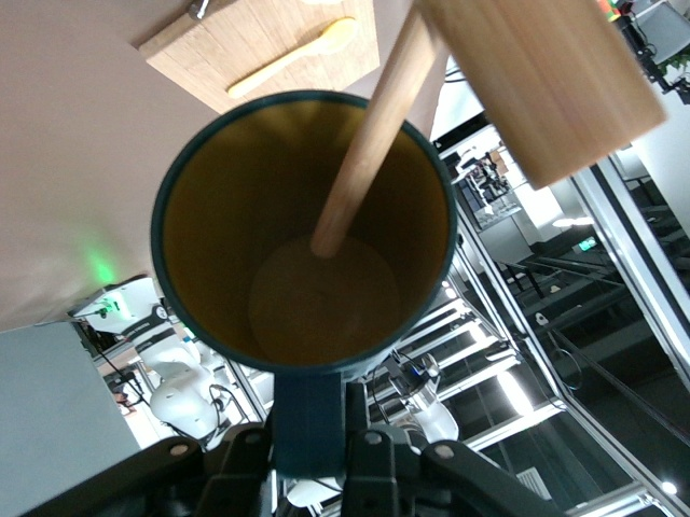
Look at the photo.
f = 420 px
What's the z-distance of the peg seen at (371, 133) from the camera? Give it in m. 0.106 m
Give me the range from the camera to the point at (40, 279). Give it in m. 0.793 m
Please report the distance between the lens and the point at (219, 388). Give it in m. 1.135 m
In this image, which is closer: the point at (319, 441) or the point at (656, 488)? The point at (319, 441)
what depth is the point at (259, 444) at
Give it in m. 0.115 m
